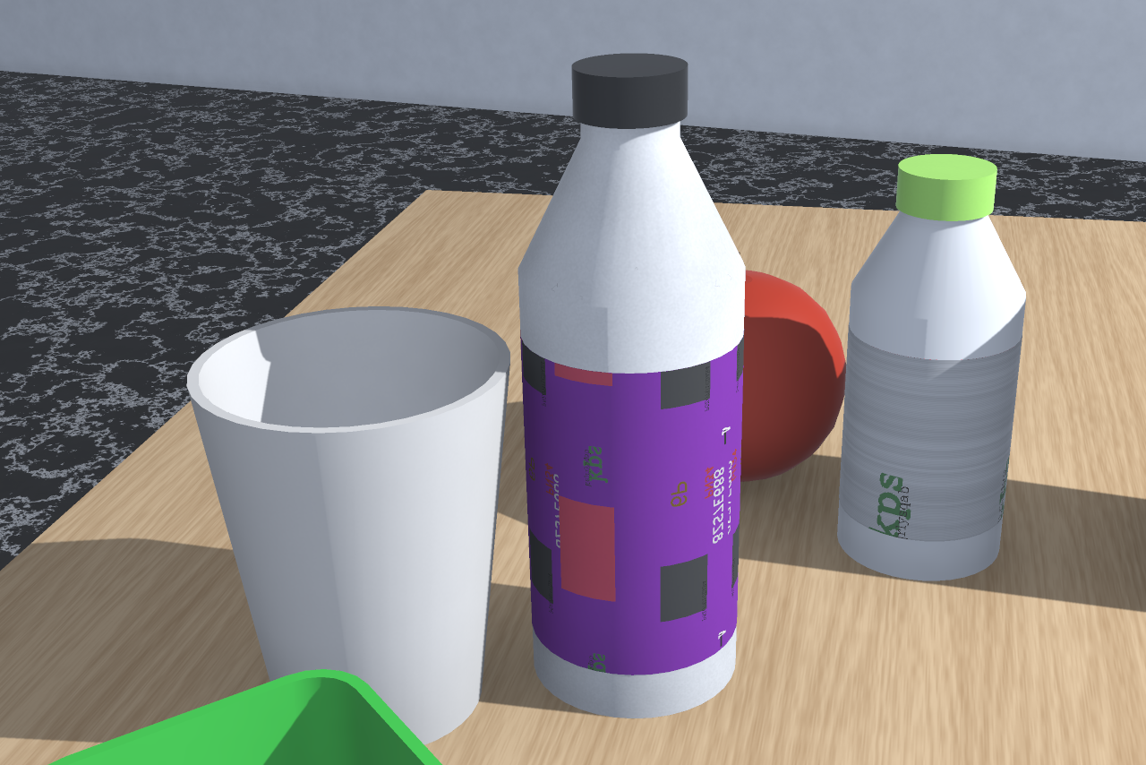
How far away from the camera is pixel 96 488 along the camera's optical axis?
0.565 meters

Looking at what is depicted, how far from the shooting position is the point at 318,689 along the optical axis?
0.332 m

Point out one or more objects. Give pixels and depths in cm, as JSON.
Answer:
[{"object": "bottle", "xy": [931, 380], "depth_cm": 46.1}]

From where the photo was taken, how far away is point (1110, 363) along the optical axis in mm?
652

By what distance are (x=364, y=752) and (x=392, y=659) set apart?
0.066 metres

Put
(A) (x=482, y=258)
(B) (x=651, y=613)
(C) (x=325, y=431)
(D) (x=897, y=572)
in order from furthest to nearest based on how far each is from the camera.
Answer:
(A) (x=482, y=258) > (D) (x=897, y=572) > (B) (x=651, y=613) > (C) (x=325, y=431)

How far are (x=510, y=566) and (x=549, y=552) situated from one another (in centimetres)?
9.0

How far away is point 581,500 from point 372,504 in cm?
6.1

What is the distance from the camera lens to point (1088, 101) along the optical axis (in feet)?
11.651

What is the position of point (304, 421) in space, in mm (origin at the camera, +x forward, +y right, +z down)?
(437, -79, 12)

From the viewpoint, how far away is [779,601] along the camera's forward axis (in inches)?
18.92

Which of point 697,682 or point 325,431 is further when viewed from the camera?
point 697,682

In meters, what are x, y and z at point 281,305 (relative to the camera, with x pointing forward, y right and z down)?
(2.790, -0.550, -0.144)

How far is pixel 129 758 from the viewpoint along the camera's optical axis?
0.312m

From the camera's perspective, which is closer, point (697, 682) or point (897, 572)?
point (697, 682)

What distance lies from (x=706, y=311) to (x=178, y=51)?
14.668 feet

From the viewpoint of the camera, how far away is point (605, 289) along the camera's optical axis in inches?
14.80

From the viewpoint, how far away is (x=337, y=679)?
1.083 feet
